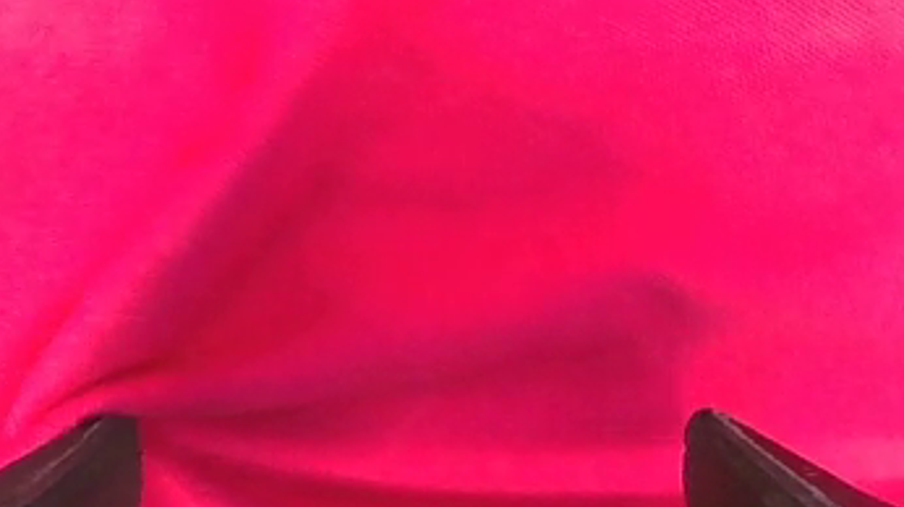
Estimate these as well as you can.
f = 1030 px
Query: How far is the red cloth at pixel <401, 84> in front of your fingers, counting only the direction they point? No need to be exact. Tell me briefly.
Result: 26mm along the approach axis.
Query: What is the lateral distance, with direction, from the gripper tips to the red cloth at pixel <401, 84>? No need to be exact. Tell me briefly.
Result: Should be 1mm to the left.
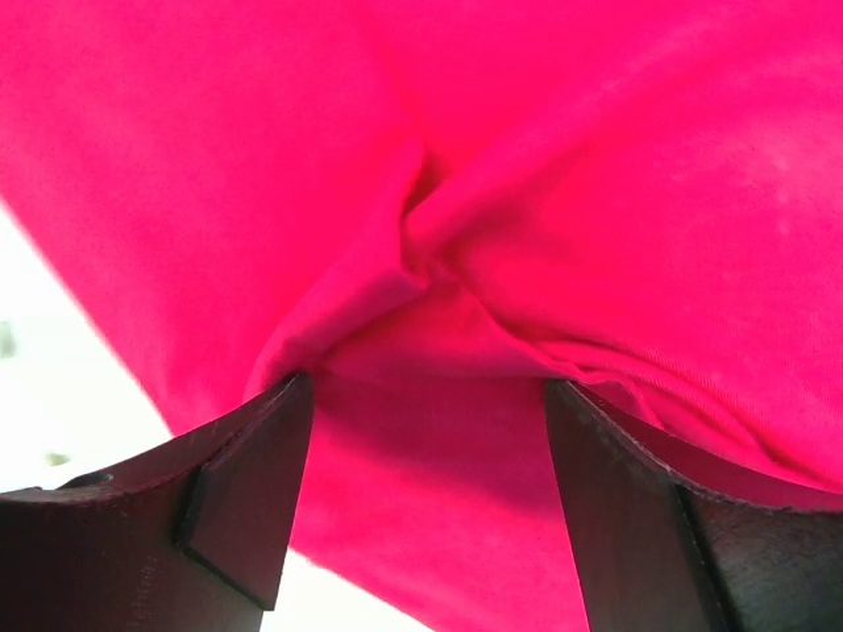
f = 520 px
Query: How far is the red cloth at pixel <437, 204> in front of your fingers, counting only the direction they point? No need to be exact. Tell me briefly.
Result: 20mm along the approach axis.
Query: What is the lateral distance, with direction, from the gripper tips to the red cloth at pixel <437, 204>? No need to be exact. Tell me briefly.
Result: Should be 3mm to the right.
